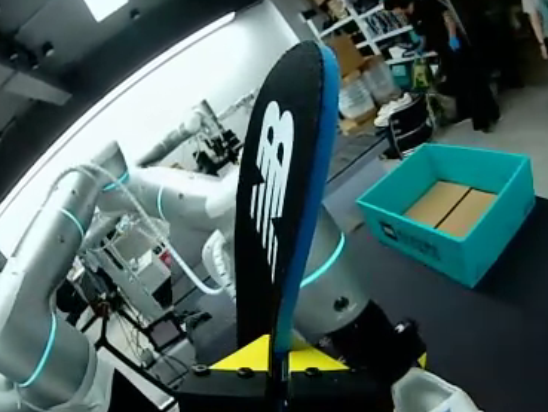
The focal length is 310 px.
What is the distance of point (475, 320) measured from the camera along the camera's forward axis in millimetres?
474

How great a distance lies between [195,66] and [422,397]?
194.02 inches

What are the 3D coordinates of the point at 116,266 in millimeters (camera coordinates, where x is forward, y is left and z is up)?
(1947, 1097, -411)

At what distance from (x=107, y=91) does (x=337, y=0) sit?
3.637 m

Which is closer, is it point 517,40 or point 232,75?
point 517,40

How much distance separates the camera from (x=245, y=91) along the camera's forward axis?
4648mm

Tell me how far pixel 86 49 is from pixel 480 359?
206.48 inches

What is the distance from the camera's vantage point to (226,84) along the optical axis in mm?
4554

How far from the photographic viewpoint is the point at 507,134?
6.825ft

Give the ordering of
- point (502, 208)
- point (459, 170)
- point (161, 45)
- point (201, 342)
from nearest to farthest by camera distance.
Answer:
point (502, 208) < point (459, 170) < point (201, 342) < point (161, 45)

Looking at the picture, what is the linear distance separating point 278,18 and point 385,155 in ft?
13.168

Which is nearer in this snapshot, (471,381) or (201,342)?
(471,381)

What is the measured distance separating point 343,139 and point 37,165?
4.585 m

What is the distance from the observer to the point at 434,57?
2.993 meters

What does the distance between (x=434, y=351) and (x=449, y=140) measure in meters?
2.651

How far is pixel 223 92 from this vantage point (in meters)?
4.564

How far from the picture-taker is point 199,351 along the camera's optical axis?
0.905 meters

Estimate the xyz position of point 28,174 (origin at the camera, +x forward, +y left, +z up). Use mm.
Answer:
(3796, 3861, 548)

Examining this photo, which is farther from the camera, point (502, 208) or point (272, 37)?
point (272, 37)

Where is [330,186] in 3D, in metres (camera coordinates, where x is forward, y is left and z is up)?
(1.423, -0.260, 0.090)

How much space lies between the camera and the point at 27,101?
11.408 ft

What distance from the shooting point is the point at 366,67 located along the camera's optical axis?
269.3cm

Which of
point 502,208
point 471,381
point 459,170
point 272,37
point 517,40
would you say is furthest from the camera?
point 272,37
